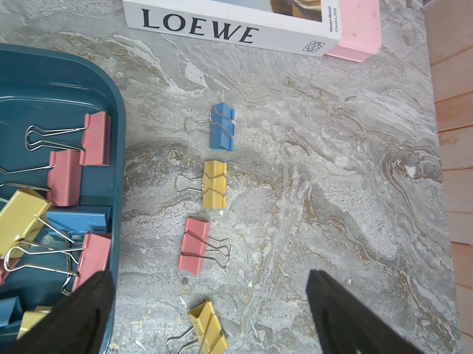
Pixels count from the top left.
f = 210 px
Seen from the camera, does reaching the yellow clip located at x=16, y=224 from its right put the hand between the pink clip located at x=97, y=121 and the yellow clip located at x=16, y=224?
yes
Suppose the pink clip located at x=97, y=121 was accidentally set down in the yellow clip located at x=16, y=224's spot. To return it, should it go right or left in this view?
right
